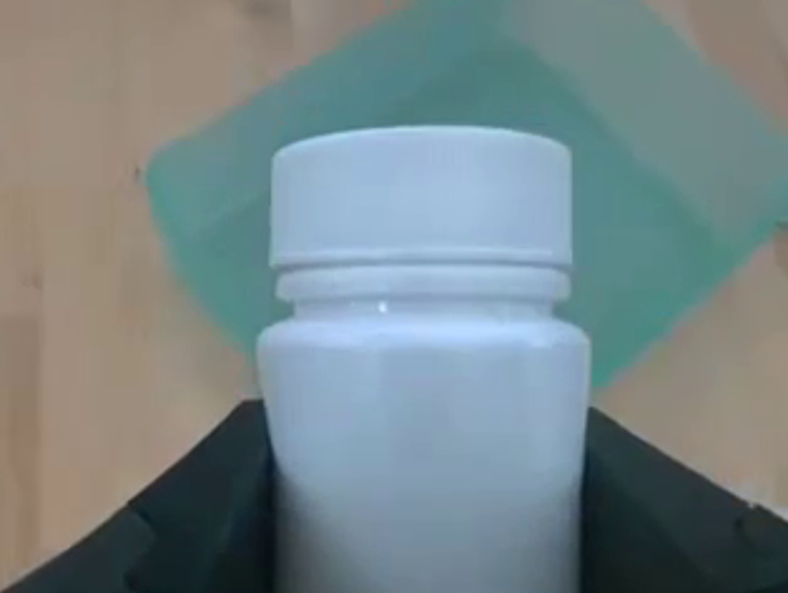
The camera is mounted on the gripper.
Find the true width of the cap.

14 millimetres.

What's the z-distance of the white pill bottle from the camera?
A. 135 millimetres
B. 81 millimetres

B

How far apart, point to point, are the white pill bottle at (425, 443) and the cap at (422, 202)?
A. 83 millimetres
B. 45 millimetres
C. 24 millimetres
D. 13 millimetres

C

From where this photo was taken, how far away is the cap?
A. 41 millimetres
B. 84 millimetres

B

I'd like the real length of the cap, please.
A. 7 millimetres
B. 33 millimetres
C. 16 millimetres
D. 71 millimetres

B

